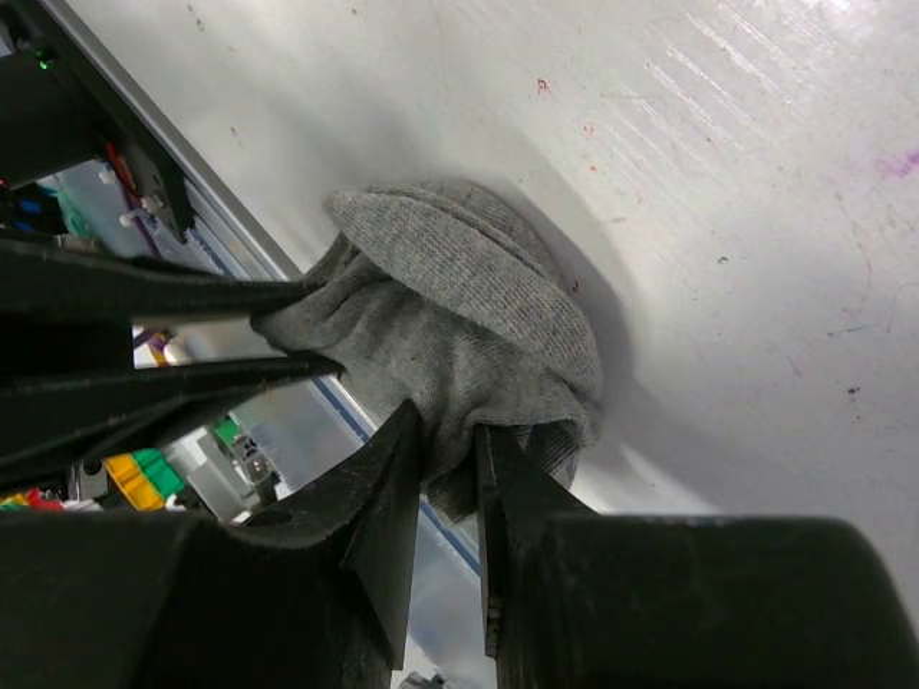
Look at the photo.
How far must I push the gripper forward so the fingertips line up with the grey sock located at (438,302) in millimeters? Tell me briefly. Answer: Still 5mm.
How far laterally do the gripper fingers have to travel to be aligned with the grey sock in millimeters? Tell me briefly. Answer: For the grey sock: 2mm to the left.
